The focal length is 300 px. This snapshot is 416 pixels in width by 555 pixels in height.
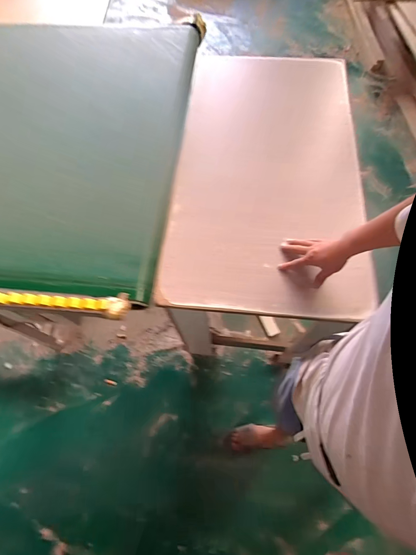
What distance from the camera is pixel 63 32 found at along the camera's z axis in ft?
3.737

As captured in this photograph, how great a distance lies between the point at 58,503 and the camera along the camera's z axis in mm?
1254

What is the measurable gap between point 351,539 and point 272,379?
65.2 cm

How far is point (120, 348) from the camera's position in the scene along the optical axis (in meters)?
1.525

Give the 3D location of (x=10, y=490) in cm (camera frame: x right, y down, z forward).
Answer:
(-83.6, 90.3, 128.5)

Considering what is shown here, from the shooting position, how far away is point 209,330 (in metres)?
1.539

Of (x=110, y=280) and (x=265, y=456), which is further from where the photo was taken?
(x=265, y=456)

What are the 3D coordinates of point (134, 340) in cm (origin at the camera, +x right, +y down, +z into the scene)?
(-37.3, 32.2, 154.0)

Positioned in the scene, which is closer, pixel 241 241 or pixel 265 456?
pixel 241 241

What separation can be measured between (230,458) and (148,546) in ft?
1.451

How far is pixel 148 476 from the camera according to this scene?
1.271m

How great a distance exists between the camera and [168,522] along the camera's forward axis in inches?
48.15

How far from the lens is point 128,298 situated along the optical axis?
744 mm

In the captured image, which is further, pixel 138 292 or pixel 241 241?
pixel 241 241

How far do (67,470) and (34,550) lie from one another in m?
0.296

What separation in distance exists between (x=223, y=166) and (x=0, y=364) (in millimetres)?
1430

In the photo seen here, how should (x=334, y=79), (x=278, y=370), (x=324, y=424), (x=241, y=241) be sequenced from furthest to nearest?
(x=278, y=370) → (x=334, y=79) → (x=241, y=241) → (x=324, y=424)

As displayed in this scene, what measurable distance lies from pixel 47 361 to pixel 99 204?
3.399 feet

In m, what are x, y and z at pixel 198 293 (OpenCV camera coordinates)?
(-0.024, 0.042, 0.790)

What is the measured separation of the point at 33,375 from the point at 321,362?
142.9 cm

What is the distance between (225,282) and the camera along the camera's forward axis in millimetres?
806

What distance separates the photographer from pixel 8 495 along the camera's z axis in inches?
50.37

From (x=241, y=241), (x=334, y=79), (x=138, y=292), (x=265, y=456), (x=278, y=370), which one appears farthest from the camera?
(x=278, y=370)
